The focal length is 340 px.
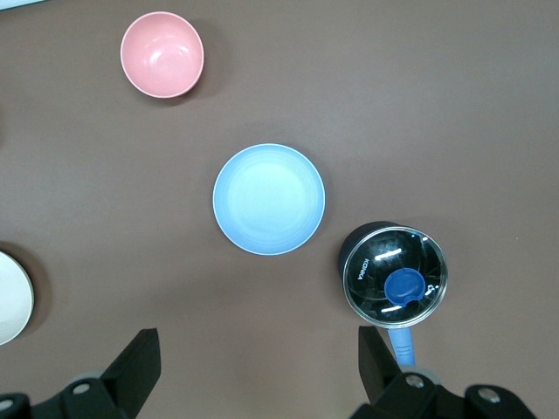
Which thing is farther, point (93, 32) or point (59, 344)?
point (59, 344)

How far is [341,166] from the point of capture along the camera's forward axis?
24.23 inches

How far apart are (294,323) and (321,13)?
566 mm

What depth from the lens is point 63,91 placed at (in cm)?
60.4

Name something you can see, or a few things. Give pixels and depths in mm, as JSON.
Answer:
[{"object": "blue plate", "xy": [270, 199], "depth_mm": 619}]

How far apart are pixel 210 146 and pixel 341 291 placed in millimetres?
365

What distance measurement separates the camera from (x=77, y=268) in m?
0.640

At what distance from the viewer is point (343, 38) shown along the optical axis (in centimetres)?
58.9

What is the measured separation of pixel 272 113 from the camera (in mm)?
606

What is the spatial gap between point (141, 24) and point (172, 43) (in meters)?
0.054

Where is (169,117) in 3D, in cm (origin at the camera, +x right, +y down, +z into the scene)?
(-20.2, -16.9, 60.8)

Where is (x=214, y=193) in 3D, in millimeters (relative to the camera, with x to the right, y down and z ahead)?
(-118, -31, 593)

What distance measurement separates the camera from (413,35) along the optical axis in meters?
0.586

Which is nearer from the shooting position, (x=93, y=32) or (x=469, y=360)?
(x=93, y=32)

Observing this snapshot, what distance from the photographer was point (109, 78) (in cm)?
60.1

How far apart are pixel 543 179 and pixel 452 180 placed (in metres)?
0.166

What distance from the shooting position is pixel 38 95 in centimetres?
60.5

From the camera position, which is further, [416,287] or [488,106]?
[488,106]
